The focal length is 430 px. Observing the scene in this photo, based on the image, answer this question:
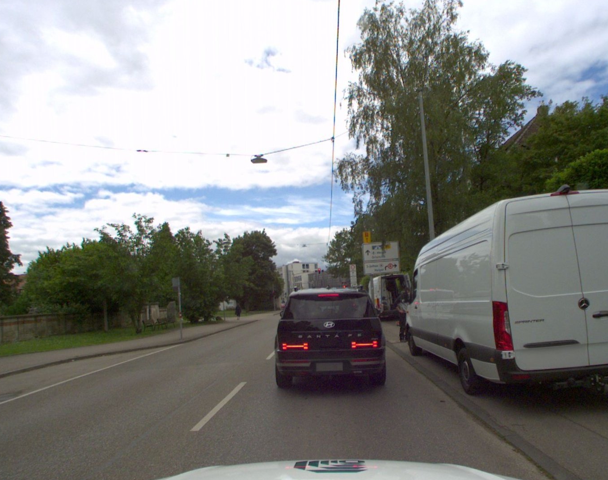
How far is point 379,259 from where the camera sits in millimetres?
23978

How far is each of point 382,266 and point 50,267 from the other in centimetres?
2293

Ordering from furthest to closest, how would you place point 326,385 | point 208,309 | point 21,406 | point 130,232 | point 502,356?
point 208,309 → point 130,232 → point 21,406 → point 326,385 → point 502,356

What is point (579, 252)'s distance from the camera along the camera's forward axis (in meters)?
4.97

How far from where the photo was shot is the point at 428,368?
836 centimetres

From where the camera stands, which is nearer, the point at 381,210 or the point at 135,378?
the point at 135,378

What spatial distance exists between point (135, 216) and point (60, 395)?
16.7 m

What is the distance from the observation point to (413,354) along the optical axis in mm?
10385

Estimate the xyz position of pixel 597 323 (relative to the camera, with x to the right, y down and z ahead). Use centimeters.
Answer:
(340, 95, 478)

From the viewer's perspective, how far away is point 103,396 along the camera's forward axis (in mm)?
7607

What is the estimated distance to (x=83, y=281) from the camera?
83.9ft

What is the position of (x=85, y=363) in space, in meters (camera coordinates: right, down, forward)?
(-6.96, 3.92, 13.82)

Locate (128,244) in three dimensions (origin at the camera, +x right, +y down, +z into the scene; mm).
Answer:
(-8931, 313, 22847)

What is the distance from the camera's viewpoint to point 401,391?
653 centimetres

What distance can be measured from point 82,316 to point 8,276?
28.6 meters

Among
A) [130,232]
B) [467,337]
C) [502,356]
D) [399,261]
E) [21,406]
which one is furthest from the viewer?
[130,232]

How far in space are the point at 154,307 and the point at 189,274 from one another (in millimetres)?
13698

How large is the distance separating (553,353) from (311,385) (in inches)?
137

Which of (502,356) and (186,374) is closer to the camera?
(502,356)

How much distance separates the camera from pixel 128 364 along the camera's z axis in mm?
12217

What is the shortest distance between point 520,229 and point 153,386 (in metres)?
6.87

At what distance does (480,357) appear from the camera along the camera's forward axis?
214 inches

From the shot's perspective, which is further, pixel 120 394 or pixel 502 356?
pixel 120 394
